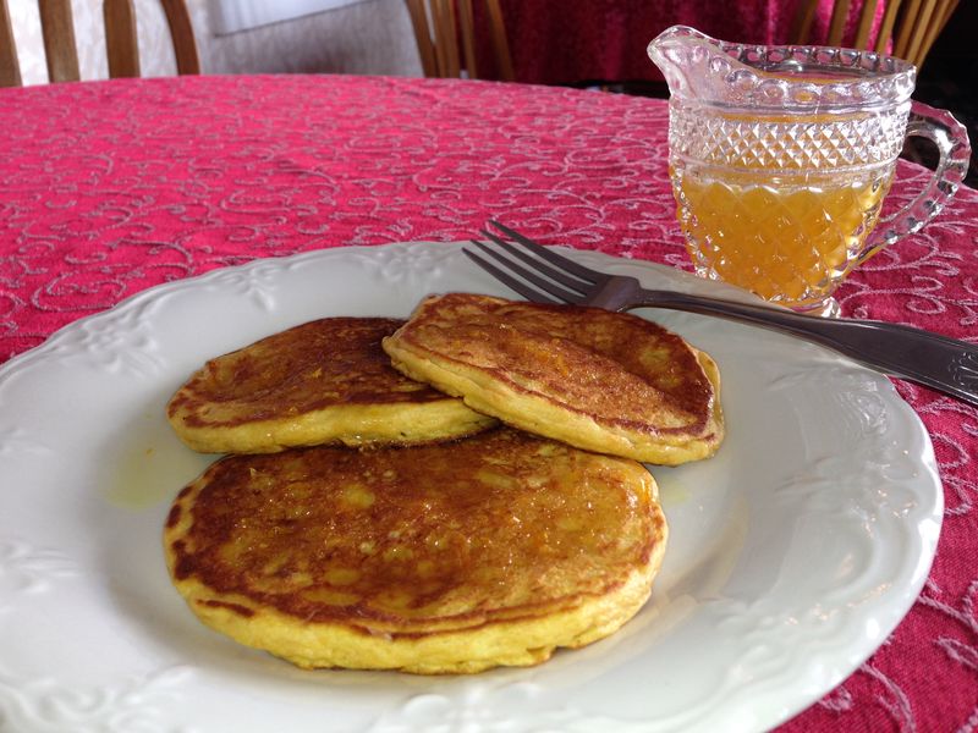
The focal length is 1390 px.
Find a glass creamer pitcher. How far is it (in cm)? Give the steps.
Pixel: (795, 160)
Edge pixels: (670, 114), (937, 211)
Span in the image = √((937 − 670)² + (211 − 114)²) = 284 px
Actual span ≈ 9.6 cm
Distance = focal length × actual span / span in the image = 1390 × 9.6 / 284 = 47.0 cm
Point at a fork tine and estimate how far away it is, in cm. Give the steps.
Pixel: (525, 275)
Edge pixels: (463, 249), (580, 302)
Span in the image = √((580 − 463)² + (302 − 249)²) = 128 px
Actual span ≈ 4.3 cm
Distance = focal length × actual span / span in the image = 1390 × 4.3 / 128 = 46.7 cm
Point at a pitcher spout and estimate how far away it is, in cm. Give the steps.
Pixel: (691, 62)
Edge pixels: (657, 37), (723, 91)
Span in the image = √((723 − 657)² + (91 − 37)²) = 85 px
Actual span ≈ 2.8 cm
Distance = focal length × actual span / span in the image = 1390 × 2.8 / 85 = 45.8 cm
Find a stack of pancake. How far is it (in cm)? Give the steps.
Pixel: (433, 484)
Edge pixels: (164, 538), (721, 425)
Span in the image = √((721 − 164)² + (538 − 425)²) = 568 px
Actual span ≈ 15.5 cm
Distance = focal length × actual span / span in the image = 1390 × 15.5 / 568 = 37.9 cm
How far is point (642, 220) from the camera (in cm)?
57.1
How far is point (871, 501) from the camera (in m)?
0.354
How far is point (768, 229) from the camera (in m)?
0.476
